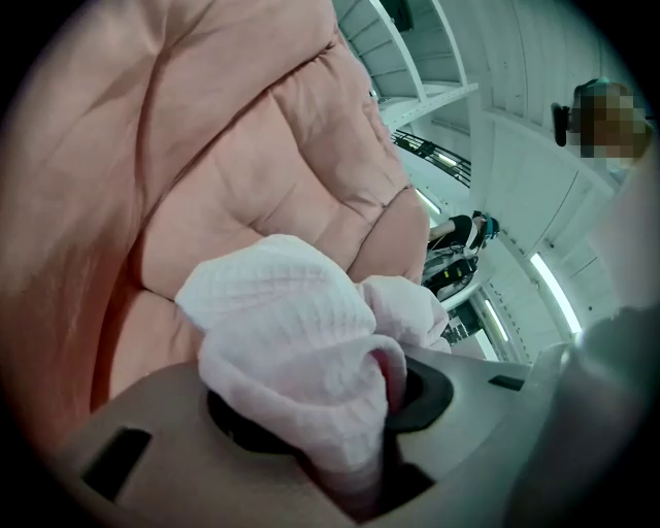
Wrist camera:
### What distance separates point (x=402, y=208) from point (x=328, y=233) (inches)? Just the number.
9.0

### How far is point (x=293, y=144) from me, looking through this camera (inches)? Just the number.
7.8

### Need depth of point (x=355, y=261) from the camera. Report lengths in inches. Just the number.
13.9

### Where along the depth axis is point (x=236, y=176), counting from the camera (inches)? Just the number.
6.2

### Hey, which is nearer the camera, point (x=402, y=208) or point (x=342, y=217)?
point (x=342, y=217)

